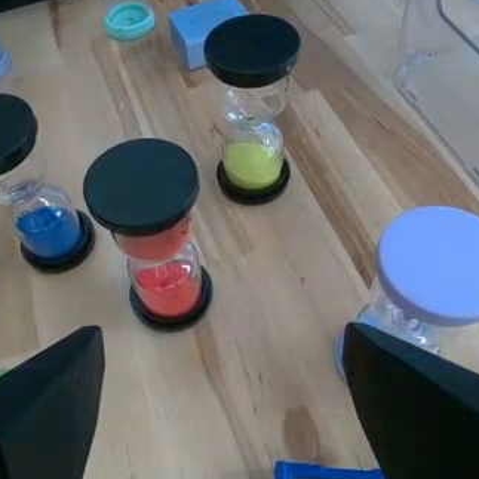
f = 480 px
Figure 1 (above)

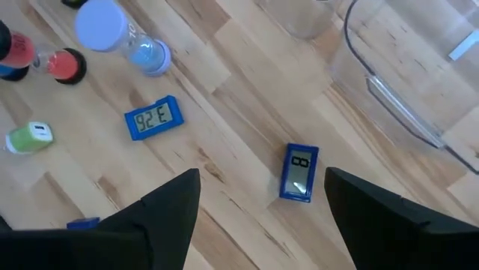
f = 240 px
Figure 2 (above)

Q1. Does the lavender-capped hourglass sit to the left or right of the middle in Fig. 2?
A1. left

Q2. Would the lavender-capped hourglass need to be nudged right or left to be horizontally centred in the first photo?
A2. left

